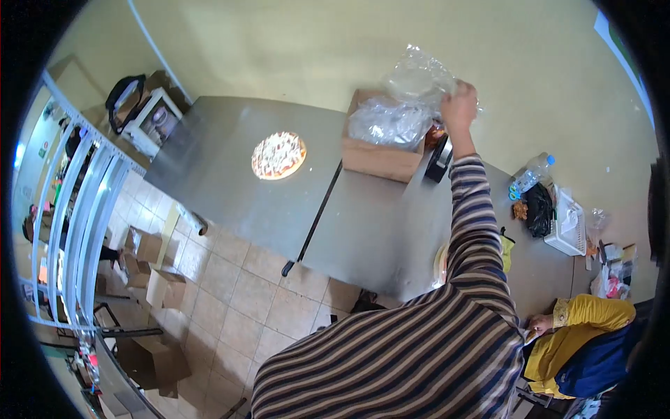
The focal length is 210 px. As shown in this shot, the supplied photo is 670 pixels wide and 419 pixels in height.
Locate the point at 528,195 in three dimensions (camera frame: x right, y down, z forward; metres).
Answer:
(0.806, -0.068, 0.642)

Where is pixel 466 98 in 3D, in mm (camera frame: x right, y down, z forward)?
(260, -231, 334)

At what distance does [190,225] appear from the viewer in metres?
1.34

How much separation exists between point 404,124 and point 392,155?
9.7 centimetres

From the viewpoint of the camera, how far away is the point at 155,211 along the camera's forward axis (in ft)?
4.74

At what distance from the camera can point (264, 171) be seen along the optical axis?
0.69 metres

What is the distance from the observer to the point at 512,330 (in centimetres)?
13.6

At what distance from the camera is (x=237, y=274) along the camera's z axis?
130.5 centimetres

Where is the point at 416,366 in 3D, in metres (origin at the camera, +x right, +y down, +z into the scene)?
(0.080, 0.160, 0.168)

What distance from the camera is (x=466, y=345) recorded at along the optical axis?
149mm

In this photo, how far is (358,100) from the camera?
2.051ft

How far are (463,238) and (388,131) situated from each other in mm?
354

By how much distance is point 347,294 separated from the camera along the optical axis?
4.046 feet

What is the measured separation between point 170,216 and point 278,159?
1482 mm

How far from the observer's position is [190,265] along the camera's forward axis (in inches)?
51.52

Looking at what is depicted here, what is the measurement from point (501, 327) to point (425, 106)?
625mm
